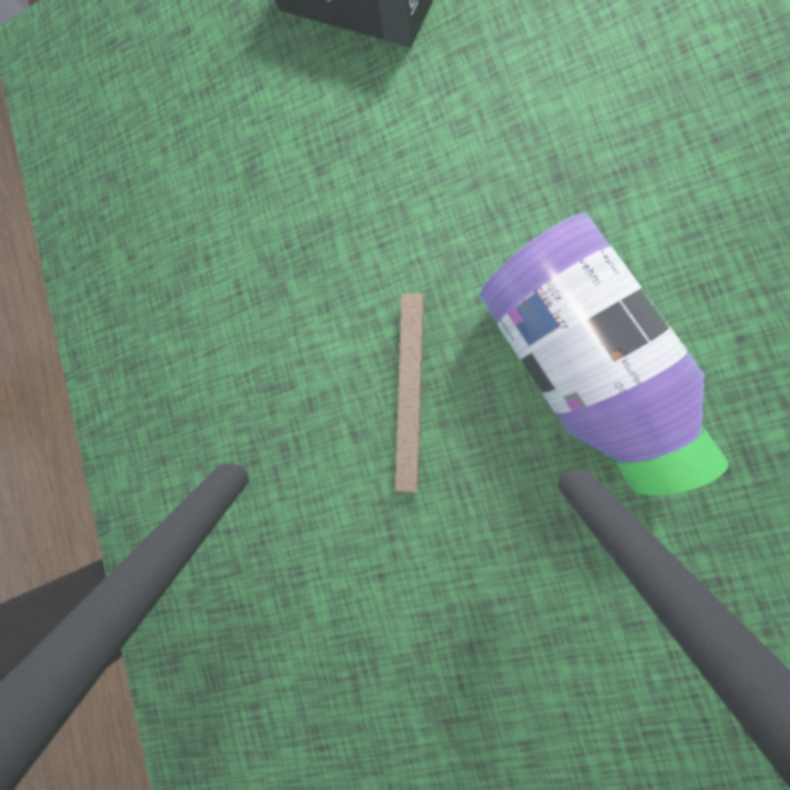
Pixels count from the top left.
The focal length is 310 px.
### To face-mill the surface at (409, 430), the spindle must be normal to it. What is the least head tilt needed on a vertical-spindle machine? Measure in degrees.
0

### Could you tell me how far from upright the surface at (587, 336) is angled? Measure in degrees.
70

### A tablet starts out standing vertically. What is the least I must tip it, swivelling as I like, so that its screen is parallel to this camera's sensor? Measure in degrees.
80

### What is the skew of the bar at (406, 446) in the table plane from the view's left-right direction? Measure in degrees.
88

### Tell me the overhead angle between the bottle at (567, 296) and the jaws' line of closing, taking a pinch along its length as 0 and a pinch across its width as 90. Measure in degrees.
59

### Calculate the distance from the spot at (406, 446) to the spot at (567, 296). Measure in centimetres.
9.1

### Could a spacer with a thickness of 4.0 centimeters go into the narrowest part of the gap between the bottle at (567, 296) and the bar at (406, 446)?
no

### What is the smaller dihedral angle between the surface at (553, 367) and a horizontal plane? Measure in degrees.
57

